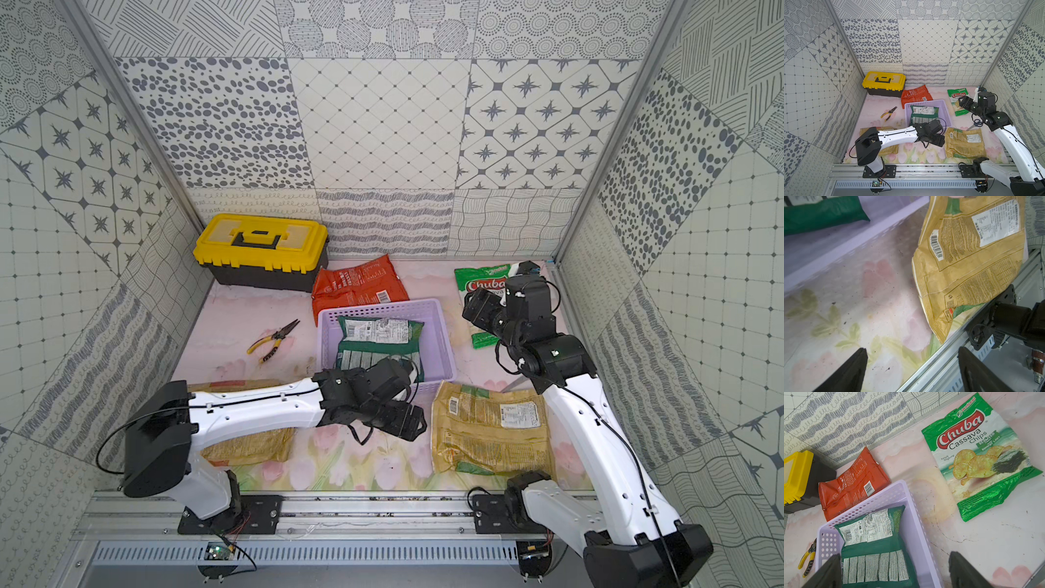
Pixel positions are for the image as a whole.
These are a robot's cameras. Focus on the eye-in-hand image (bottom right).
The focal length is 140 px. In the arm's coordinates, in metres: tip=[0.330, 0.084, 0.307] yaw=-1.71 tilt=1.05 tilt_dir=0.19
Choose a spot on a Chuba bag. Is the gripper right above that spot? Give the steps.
Chuba bag: pixel (979, 458)
Going straight down, the gripper lands at: (959, 563)
Offset right in the image ≈ 0.092 m
Offset up in the image ≈ 0.214 m
Image right, in the arm's axes = (cos(yaw), sin(yaw)) = (cos(-1.71), sin(-1.71)) = (-0.139, -0.990)
Image up, in the arm's axes = (-sin(yaw), cos(yaw)) = (0.990, -0.139)
Move = offset right × image right + offset up × image up = 0.092 × (-0.139, -0.990) + 0.214 × (0.990, -0.139) = (0.199, -0.121) m
Goal = tip + move = (0.330, 0.084) + (0.199, -0.121) = (0.529, -0.037) m
Distance to move = √(0.199² + (-0.121)²) = 0.233 m
Lined up (within 0.02 m)? 0.233 ≥ 0.02, so no
